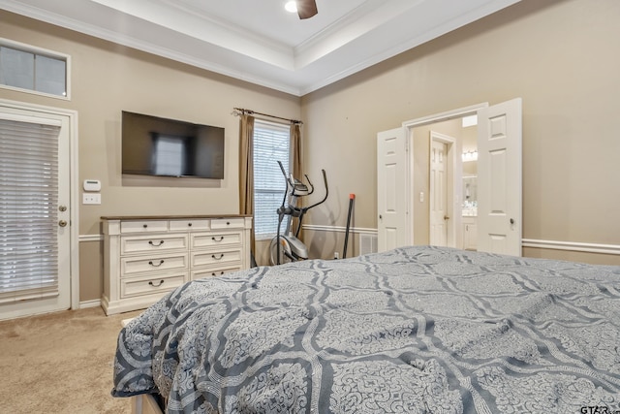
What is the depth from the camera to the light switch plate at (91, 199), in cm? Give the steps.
Opposite edges: (82, 198), (101, 199)
Actual span parallel to the image plane ≈ 20.4 cm
Span in the image = √((101 − 82)² + (199 − 198)²) = 19 px
Focal length ≈ 300 px
Distance from the camera = focal length × actual span / span in the image = 300 × 20.4 / 19 = 322.1 cm
